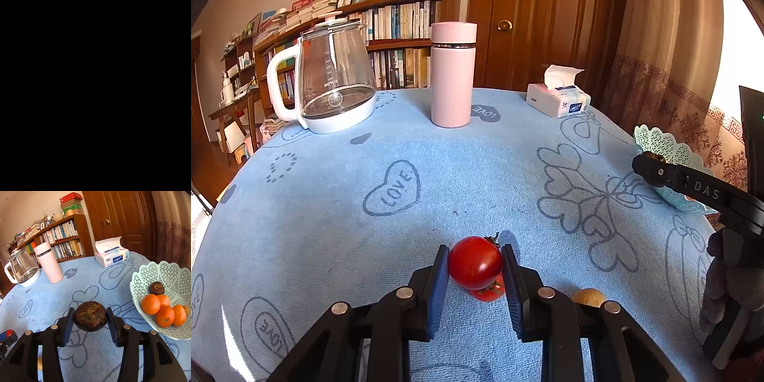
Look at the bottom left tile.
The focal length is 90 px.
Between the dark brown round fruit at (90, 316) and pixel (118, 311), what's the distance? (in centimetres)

About 10.9 centimetres.

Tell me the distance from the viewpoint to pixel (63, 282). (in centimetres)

It's about 32.3 centimetres away.

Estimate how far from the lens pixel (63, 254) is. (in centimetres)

Pixel (63, 254) sits about 118.0 centimetres away.

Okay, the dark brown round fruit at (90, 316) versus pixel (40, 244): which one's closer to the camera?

the dark brown round fruit at (90, 316)

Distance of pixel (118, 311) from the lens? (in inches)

Roughly 7.5 inches.

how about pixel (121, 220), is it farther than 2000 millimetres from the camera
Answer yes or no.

No.

